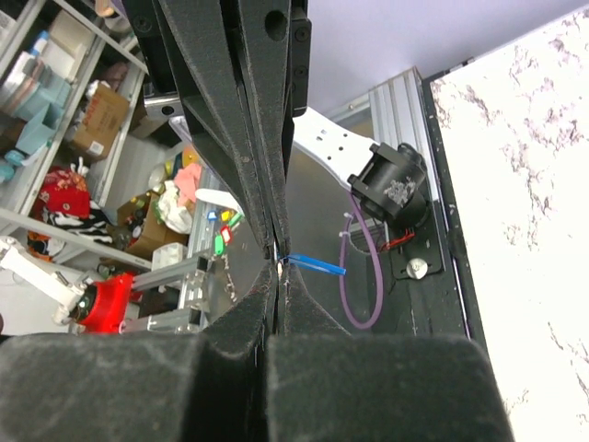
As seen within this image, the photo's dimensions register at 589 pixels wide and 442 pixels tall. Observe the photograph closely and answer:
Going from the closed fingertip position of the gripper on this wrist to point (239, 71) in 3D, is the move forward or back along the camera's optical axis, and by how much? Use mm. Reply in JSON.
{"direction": "back", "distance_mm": 24}

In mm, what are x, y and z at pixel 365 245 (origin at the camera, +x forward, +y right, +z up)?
(573, 109, -35)

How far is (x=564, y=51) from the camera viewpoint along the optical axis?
1.642ft

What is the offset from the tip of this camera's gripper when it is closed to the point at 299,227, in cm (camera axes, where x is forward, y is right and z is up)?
(52.6, 1.1, 1.1)

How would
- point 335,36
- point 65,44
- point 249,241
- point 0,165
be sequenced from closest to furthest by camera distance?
1. point 335,36
2. point 249,241
3. point 0,165
4. point 65,44

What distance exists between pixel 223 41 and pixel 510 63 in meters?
0.579

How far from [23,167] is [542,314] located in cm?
227.5

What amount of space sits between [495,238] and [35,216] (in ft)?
6.589

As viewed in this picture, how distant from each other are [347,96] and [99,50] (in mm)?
2123

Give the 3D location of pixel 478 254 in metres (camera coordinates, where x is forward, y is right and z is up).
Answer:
(0.465, 0.234, -0.041)

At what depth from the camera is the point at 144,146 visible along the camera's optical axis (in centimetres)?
265.6

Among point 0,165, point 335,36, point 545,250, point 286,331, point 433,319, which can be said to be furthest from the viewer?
point 0,165

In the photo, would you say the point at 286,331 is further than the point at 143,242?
No

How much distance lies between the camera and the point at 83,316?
0.866 metres

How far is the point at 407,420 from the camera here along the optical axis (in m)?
0.029

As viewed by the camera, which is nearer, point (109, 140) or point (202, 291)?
point (202, 291)

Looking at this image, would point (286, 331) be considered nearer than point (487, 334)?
Yes

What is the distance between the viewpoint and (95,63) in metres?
2.131

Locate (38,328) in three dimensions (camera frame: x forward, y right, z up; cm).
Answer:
(185.4, -134.5, -54.6)

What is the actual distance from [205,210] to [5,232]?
141.7cm

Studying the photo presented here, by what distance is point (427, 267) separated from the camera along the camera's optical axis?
49.2 cm

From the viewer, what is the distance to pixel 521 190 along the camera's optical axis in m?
0.463

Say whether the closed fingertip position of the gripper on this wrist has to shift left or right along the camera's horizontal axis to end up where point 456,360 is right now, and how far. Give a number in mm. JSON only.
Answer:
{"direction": "right", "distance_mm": 20}

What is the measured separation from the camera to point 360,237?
0.584 meters

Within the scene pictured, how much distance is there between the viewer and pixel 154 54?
0.153m

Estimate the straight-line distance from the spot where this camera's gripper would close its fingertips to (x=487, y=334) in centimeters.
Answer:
37.5

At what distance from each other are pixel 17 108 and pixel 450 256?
2.198m
